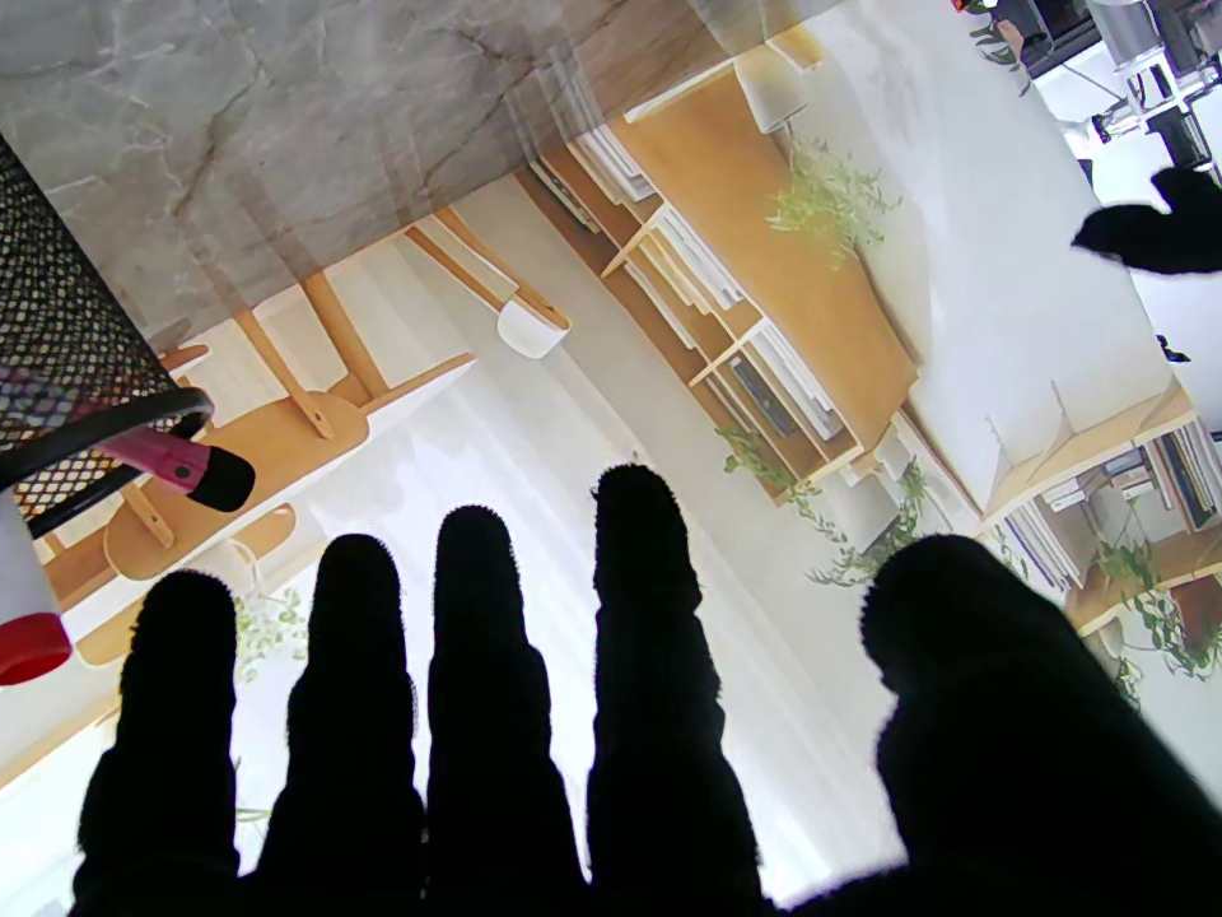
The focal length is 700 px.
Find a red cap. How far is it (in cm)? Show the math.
Pixel: (23, 647)
Endpoints: (14, 619), (33, 677)
Size in the image = √((33 - 14)² + (677 - 619)²) = 61 px
Actual size ≈ 1.1 cm
Depth = focal length · actual size / size in the image = 700 · 1.1 / 61 = 12.6 cm
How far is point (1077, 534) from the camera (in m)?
0.742
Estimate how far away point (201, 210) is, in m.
0.303
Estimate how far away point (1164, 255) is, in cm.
28.8
